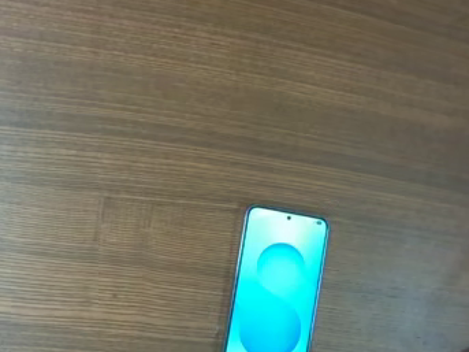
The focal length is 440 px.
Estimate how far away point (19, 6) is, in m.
0.33
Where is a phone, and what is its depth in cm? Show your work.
Pixel: (285, 239)
Edge pixels: (233, 295), (315, 309)
Size in pixels = √((315 − 233)² + (309 − 295)²) = 83 px
Physical size ≈ 6.9 cm
Depth = focal length × physical size ÷ size in pixels = 440 × 6.9 ÷ 83 = 36.6 cm
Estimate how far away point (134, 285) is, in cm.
34.5
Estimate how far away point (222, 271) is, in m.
0.36
